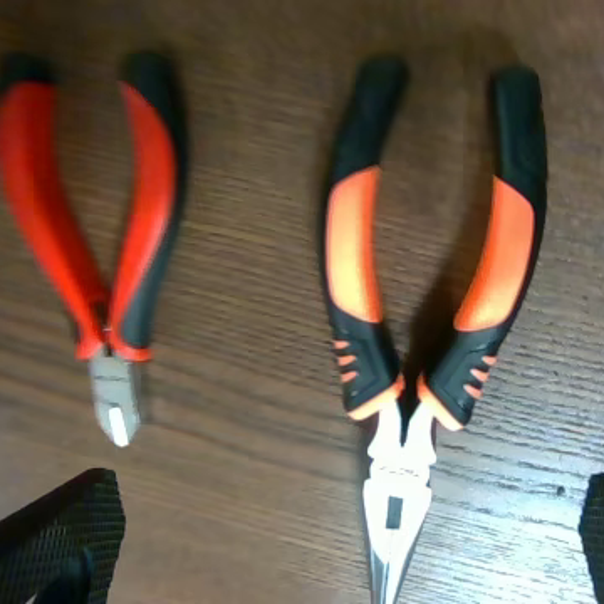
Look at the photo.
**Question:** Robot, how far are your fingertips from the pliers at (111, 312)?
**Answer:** 9.6 centimeters

